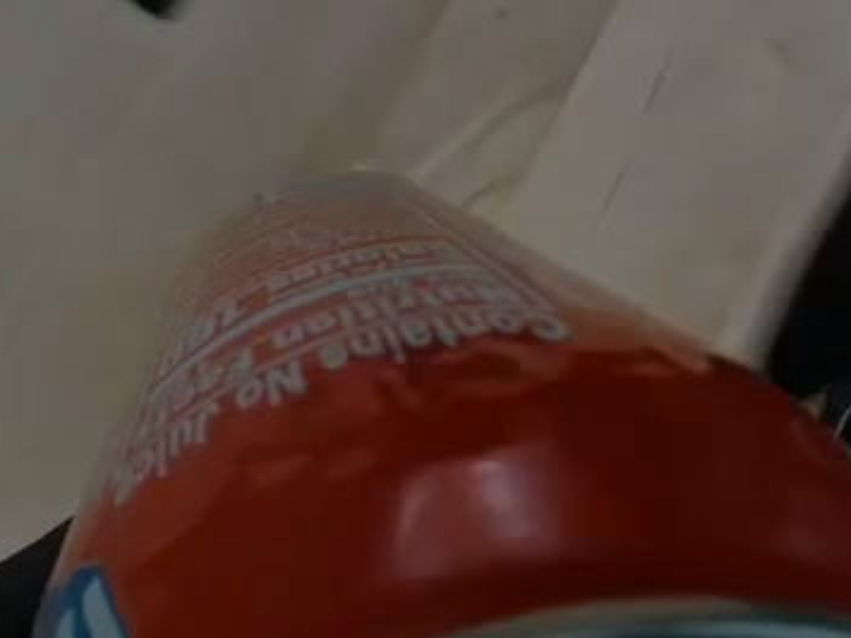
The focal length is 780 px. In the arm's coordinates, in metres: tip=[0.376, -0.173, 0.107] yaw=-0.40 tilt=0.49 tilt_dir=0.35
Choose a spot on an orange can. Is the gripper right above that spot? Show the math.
Orange can: at (449, 480)
Where the gripper would land: (222, 463)
Gap right in the picture: about -0.024 m, ignoring height (the point only appears right of the landing spot because of the viewpoint)
Gap up in the picture: about 0.015 m, ignoring height (the point only appears below the landing spot because of the viewpoint)
Picture right, in the arm's axes = (cos(yaw), sin(yaw)) = (cos(-0.40), sin(-0.40)) = (0.921, -0.389)
Picture up, in the arm's axes = (-sin(yaw), cos(yaw)) = (0.389, 0.921)
Move = gap right * picture right + gap up * picture up = -0.024 * (0.921, -0.389) + 0.015 * (0.389, 0.921) = (-0.016, 0.023) m
New position = tip + move = (0.376, -0.173) + (-0.016, 0.023) = (0.360, -0.150) m
Length of the move = sqrt((-0.016)^2 + 0.023^2) = 0.028 m
Lined up (within 0.02 m)? 0.028 >= 0.02, so no
